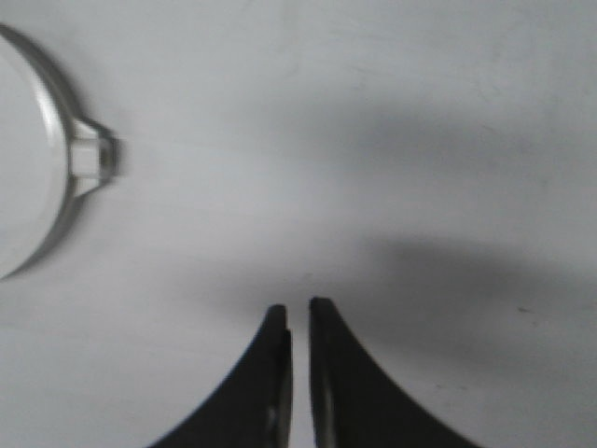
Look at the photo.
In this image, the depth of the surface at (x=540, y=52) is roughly 207 mm.
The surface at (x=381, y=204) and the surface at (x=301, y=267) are 49 mm apart.
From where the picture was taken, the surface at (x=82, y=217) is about 214 mm away.
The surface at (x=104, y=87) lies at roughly 202 mm from the camera.
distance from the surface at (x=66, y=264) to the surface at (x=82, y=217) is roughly 24 mm
